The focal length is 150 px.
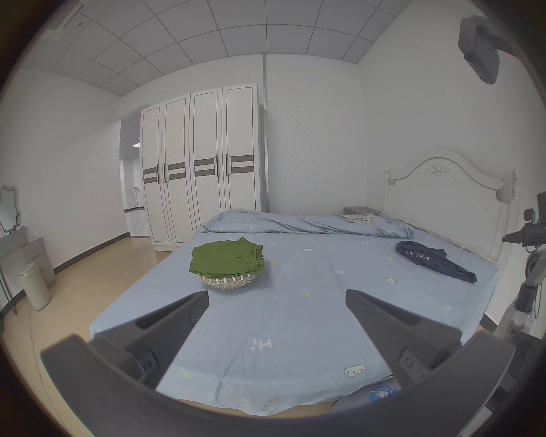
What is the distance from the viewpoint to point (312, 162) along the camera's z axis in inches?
78.35

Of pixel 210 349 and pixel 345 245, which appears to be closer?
pixel 210 349

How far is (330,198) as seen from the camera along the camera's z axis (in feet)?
6.897

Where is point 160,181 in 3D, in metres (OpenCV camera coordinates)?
(-1.383, -0.460, 1.518)

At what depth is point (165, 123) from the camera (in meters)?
1.346

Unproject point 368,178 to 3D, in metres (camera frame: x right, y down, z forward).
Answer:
(1.461, -0.614, 1.986)

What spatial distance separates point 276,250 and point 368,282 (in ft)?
1.602

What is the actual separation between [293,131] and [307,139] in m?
0.227

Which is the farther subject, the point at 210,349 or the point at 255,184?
the point at 255,184

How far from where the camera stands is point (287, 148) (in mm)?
1947

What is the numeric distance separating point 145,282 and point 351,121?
2.803 metres

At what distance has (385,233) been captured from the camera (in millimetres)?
903

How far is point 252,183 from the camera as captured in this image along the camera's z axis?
1.550m

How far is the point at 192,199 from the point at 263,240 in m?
1.131

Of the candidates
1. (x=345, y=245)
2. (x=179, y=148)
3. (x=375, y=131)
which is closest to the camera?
(x=345, y=245)

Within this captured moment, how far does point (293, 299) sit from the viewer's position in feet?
1.471

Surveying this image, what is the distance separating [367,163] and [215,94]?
225.3 cm

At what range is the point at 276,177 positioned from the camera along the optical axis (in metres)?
2.048

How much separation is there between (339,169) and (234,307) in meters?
2.180

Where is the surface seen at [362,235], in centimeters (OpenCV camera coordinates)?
(65.3, 12.3, 97.3)

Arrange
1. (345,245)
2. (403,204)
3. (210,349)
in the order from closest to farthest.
(210,349)
(345,245)
(403,204)

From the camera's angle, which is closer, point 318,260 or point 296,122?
point 318,260

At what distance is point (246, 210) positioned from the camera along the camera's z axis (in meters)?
1.612
